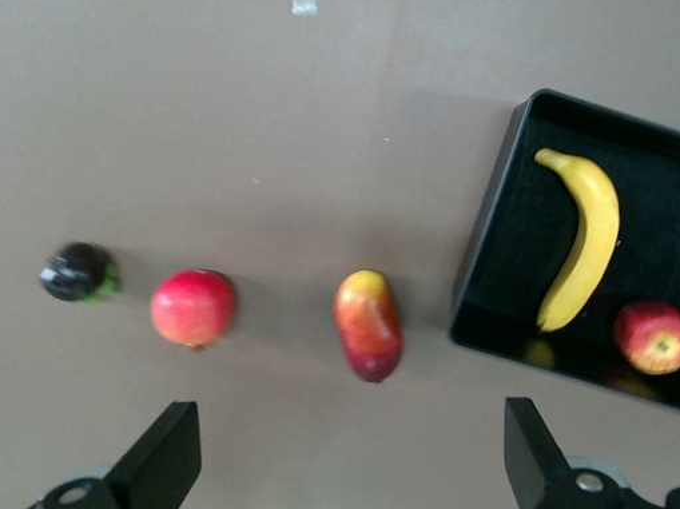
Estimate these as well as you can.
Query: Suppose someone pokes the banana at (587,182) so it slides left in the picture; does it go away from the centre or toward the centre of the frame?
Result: toward the centre
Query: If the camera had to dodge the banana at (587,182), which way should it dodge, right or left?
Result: left
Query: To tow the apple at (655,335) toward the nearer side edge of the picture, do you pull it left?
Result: no
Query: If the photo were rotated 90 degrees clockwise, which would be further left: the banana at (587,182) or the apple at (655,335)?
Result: the apple
